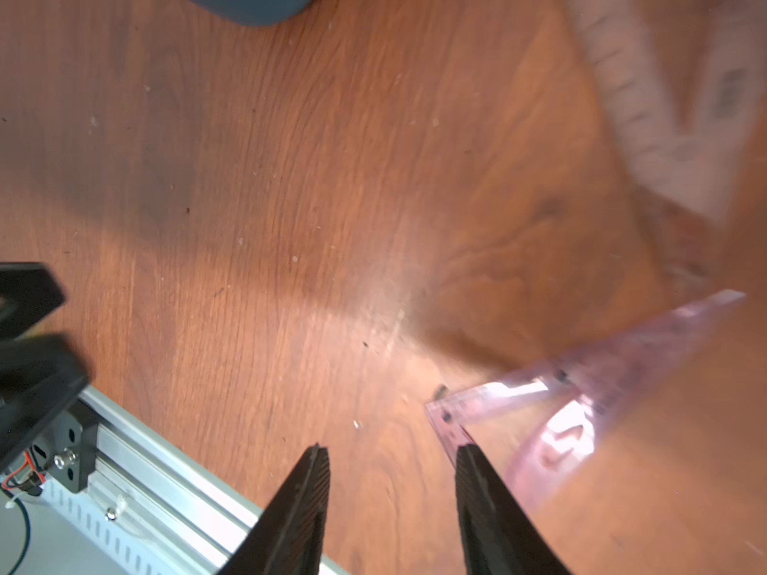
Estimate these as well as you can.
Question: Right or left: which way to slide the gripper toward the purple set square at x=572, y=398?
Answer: Looks like right.

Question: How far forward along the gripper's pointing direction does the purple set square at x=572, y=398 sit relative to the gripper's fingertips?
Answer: 1.3 inches along the approach axis.

